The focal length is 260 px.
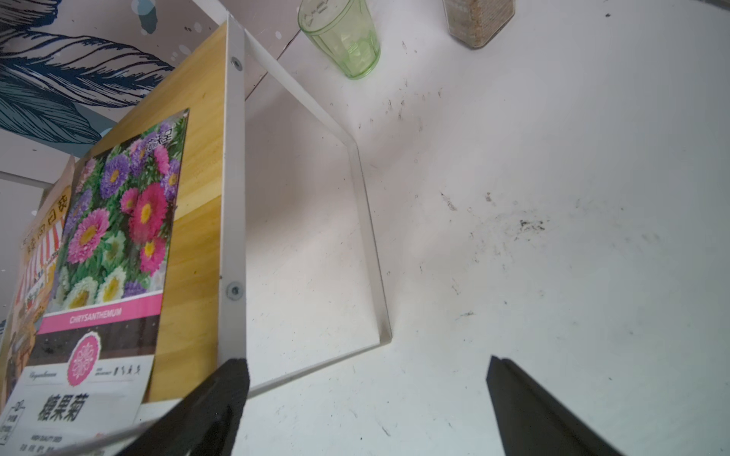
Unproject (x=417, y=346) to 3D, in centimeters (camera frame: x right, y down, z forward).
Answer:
(4.6, 9.7, 22.1)

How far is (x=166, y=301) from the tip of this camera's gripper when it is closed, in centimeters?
10.1

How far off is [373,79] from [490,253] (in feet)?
0.775

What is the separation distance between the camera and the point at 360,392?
23.4 centimetres

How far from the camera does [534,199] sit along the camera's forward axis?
20.7cm

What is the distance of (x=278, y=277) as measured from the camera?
1.022ft

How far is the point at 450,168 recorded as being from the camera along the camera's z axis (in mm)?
245

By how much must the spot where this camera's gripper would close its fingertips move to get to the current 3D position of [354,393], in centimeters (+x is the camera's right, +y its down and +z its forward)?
(-1.1, 9.3, 14.1)

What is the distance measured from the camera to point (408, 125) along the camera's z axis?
278 mm

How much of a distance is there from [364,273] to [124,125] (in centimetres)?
23.1

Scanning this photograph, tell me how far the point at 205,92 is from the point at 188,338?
0.429ft

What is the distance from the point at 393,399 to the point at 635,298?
0.187 m

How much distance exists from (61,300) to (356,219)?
23.1 centimetres

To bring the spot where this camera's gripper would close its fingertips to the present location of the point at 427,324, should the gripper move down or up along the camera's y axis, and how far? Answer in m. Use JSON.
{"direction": "down", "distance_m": 0.029}

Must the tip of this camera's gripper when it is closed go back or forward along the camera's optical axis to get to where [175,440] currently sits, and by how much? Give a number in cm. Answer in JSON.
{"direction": "back", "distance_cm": 3.1}

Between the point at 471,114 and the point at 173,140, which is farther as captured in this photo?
the point at 471,114

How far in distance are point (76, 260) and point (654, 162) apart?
408mm

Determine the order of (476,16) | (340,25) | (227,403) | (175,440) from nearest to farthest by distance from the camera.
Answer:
(175,440)
(227,403)
(476,16)
(340,25)

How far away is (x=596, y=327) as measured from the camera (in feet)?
0.567

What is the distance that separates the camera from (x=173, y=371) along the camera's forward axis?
0.108 metres

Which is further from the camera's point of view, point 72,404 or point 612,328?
point 612,328

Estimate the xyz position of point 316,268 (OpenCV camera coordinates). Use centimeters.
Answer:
(-5.5, 4.5, 28.9)

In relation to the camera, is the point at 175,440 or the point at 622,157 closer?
the point at 175,440

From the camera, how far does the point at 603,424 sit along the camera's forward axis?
0.161m

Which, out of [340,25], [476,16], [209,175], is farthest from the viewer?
[340,25]

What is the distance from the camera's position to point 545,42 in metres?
0.232

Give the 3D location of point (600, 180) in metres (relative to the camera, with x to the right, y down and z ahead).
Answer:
(0.176, -0.031, 0.190)
